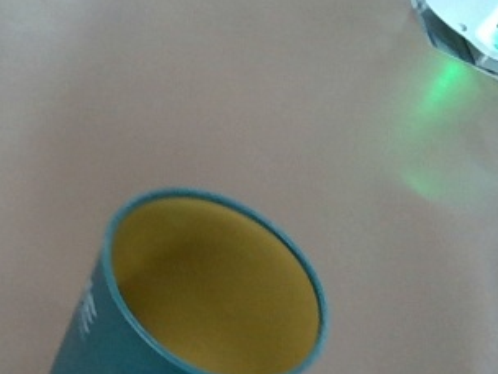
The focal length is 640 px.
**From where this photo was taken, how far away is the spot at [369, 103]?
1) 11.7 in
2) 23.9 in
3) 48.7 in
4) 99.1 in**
2

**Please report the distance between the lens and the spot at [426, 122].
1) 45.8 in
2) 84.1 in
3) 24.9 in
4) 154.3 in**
3

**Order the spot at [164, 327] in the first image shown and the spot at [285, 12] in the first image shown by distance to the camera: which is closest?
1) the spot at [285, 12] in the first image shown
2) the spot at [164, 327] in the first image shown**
2

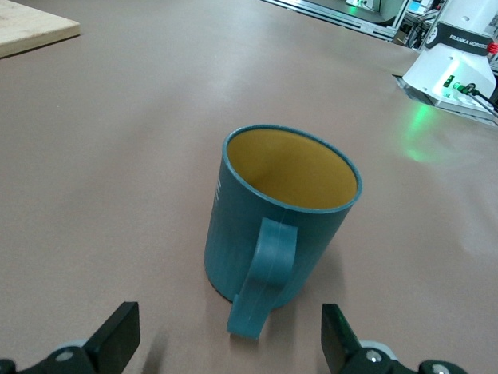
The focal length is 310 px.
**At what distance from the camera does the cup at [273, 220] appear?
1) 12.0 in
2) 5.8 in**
2

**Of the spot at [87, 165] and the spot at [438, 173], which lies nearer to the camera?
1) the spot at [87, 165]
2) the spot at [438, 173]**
1

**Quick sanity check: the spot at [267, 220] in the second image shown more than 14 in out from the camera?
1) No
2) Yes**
1

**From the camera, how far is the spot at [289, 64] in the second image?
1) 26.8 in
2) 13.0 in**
1

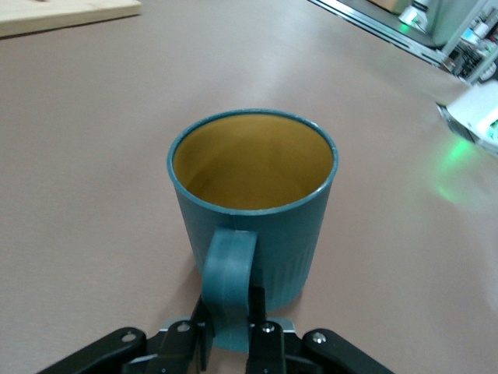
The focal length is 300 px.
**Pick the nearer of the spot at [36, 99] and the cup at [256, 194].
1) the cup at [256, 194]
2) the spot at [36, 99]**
1

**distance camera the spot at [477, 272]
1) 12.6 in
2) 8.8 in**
1

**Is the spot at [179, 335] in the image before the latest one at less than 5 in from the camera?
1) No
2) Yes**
1

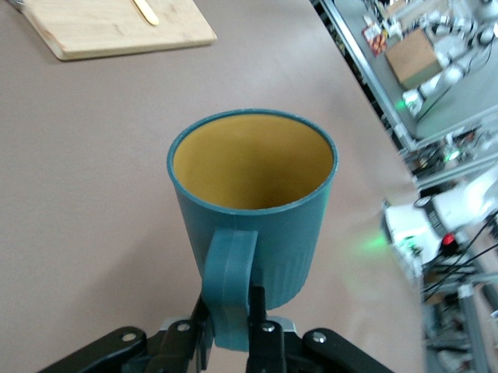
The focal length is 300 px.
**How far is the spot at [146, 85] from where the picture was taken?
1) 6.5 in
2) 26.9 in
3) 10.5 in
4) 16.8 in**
4

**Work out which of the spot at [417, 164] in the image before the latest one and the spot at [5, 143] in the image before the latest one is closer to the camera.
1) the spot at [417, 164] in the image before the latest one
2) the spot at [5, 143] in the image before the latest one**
2

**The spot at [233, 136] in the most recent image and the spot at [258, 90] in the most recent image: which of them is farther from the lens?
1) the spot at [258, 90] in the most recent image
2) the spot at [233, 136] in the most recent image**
1

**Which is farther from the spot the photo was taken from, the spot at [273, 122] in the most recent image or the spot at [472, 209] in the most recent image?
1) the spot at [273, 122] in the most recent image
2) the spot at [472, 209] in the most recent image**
2

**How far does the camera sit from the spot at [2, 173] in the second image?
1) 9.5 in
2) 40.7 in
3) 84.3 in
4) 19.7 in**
1

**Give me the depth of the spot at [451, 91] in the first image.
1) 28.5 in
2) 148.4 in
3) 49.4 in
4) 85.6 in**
1

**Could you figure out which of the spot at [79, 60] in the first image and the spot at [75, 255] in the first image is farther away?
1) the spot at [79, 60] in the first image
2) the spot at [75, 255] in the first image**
1

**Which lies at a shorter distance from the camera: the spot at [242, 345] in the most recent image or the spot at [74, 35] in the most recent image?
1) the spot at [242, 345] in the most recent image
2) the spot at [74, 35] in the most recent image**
1

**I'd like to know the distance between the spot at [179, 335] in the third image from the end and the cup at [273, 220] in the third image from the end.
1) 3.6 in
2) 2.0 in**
1

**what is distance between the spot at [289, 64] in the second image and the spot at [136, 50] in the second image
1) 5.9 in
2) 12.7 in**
2

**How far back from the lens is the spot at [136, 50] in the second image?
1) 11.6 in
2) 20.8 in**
2

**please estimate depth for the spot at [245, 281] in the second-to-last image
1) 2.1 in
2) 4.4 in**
2

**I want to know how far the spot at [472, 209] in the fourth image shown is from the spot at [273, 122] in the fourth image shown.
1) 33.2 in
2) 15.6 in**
1

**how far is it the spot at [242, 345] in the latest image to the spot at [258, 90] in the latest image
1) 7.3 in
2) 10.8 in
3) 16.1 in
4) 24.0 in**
4

